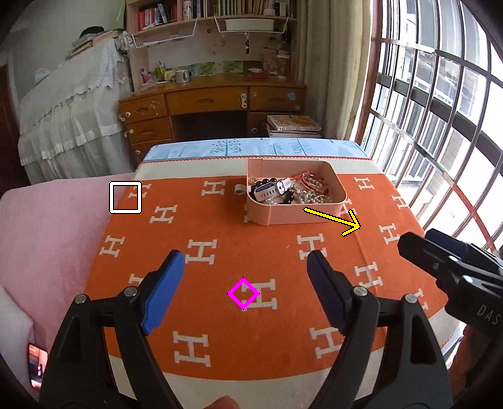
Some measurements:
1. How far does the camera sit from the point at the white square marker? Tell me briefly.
Approximately 37.6 cm.
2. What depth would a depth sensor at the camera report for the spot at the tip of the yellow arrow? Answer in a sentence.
The camera is 31.2 cm from the spot at the tip of the yellow arrow.
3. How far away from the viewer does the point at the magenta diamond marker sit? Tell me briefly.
23.7 cm from the camera.
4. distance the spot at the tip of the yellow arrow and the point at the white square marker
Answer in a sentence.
It's about 48.7 cm.
